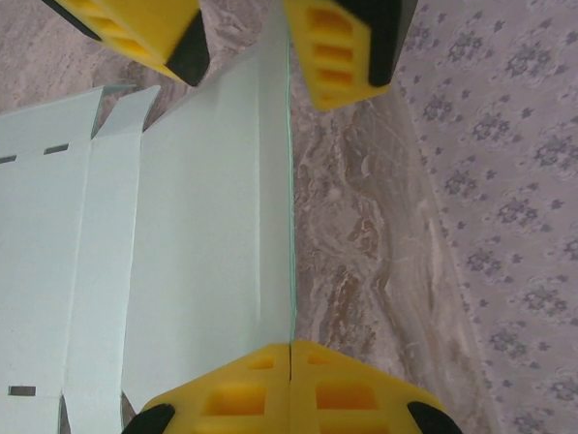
1. need distance the surface at (293,12) to the surface at (324,362)
Report lengths in centimetres. Round it.
Estimated: 8 centimeters.
2. I want to know how far the surface at (27,217) is from the camera. Report lengths in centimetres. Round it.
Roughly 24 centimeters from the viewpoint.
3. how far apart the surface at (27,217) and the surface at (6,3)
Report lengths in centimetres. Round it.
Around 22 centimeters.
4. closest to cam between the surface at (293,12) and the surface at (135,175)?
I'd say the surface at (293,12).
5. Does the surface at (324,362) fall at a range of less than 14 centimeters from the camera? Write 1 for yes and 0 for no.
1
